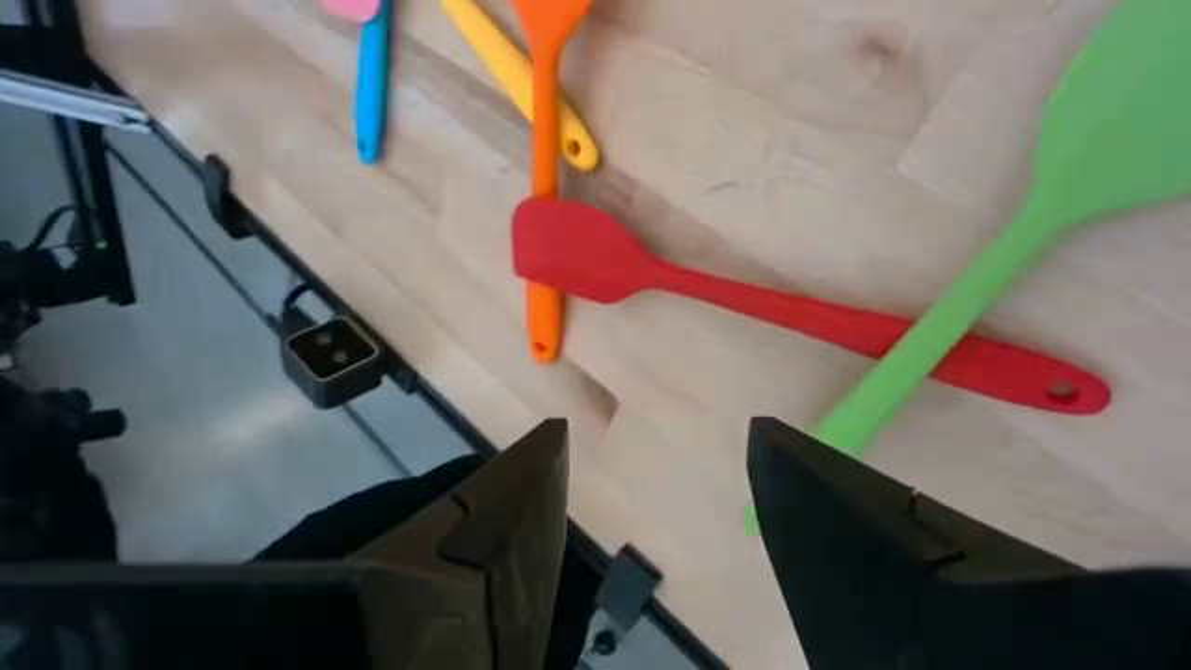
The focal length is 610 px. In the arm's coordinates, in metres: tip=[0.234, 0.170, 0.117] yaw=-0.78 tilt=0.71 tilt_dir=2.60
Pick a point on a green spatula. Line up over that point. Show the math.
Green spatula: pixel (1113, 136)
Where the gripper would land: (883, 251)
Gap right in the image ≈ 0.046 m
Gap up in the image ≈ 0.041 m
Image right, in the arm's axes = (cos(yaw), sin(yaw)) = (cos(-0.78), sin(-0.78)) = (0.711, -0.703)
Image up, in the arm's axes = (-sin(yaw), cos(yaw)) = (0.703, 0.711)
Move = gap right * image right + gap up * image up = 0.046 * (0.711, -0.703) + 0.041 * (0.703, 0.711) = (0.062, -0.003) m
New position = tip + move = (0.234, 0.170) + (0.062, -0.003) = (0.296, 0.167) m
Length of the move = sqrt(0.062^2 + (-0.003)^2) = 0.062 m
Already lined up (within 0.02 m)? 0.062 >= 0.02, so no
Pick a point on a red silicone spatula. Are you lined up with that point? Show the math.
Red silicone spatula: pixel (577, 252)
Where the gripper would land: (883, 251)
Gap right in the image ≈ -0.108 m
Gap up in the image ≈ -0.019 m
Image right, in the arm's axes = (cos(yaw), sin(yaw)) = (cos(-0.78), sin(-0.78)) = (0.711, -0.703)
Image up, in the arm's axes = (-sin(yaw), cos(yaw)) = (0.703, 0.711)
Move = gap right * image right + gap up * image up = -0.108 * (0.711, -0.703) + (-0.019) * (0.703, 0.711) = (-0.090, 0.062) m
New position = tip + move = (0.234, 0.170) + (-0.090, 0.062) = (0.144, 0.232) m
Length of the move = sqrt((-0.090)^2 + 0.062^2) = 0.109 m
Lined up (within 0.02 m)? 0.109 >= 0.02, so no
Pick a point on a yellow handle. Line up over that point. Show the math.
Yellow handle: pixel (507, 62)
Where the gripper would land: (883, 251)
Gap right in the image ≈ -0.153 m
Gap up in the image ≈ 0.048 m
Image right, in the arm's axes = (cos(yaw), sin(yaw)) = (cos(-0.78), sin(-0.78)) = (0.711, -0.703)
Image up, in the arm's axes = (-sin(yaw), cos(yaw)) = (0.703, 0.711)
Move = gap right * image right + gap up * image up = -0.153 * (0.711, -0.703) + 0.048 * (0.703, 0.711) = (-0.075, 0.142) m
New position = tip + move = (0.234, 0.170) + (-0.075, 0.142) = (0.159, 0.312) m
Length of the move = sqrt((-0.075)^2 + 0.142^2) = 0.161 m
Already lined up (within 0.02 m)? 0.161 >= 0.02, so no
